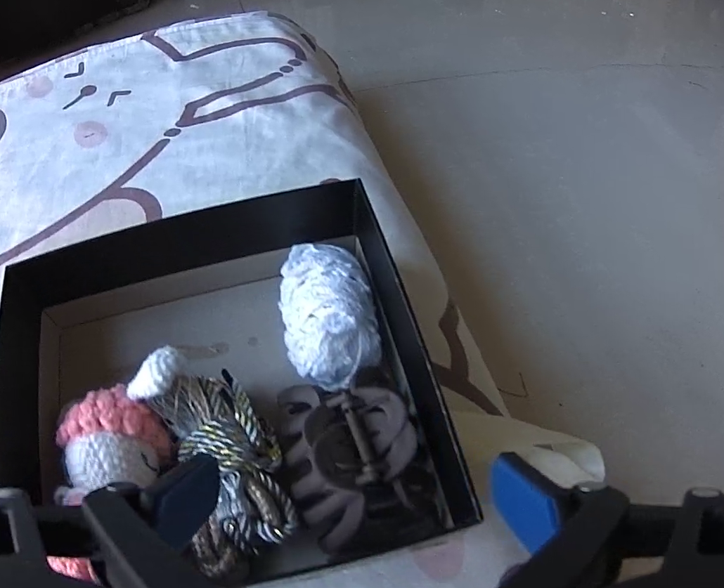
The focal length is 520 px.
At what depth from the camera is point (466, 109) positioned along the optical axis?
674 millimetres

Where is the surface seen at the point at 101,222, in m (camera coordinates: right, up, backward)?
(-0.182, 0.053, -0.334)

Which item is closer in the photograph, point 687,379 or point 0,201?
point 0,201

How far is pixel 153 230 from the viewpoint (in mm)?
248

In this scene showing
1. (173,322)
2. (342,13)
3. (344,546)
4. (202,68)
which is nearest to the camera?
(344,546)

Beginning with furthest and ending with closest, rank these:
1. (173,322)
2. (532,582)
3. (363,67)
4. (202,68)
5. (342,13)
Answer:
(342,13)
(363,67)
(202,68)
(173,322)
(532,582)

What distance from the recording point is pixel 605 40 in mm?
827

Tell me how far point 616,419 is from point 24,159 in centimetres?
58.7

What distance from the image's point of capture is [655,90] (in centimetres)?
74.2

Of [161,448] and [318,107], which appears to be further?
[318,107]

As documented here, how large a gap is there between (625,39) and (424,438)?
3.181ft

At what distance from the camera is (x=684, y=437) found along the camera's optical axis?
42.2cm

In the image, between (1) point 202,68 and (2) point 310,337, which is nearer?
(2) point 310,337

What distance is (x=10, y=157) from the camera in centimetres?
38.7

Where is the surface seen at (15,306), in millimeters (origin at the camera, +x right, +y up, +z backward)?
(-181, -3, -230)

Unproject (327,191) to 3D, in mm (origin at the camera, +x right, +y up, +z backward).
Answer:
(-18, 52, -262)

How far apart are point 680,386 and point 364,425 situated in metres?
0.402

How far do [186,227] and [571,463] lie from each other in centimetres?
23.3

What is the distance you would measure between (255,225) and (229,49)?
0.944ft

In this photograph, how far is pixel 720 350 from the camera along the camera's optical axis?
0.473m

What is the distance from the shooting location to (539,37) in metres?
0.806

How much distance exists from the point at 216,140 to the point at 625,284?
1.421ft

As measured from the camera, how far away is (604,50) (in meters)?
0.804
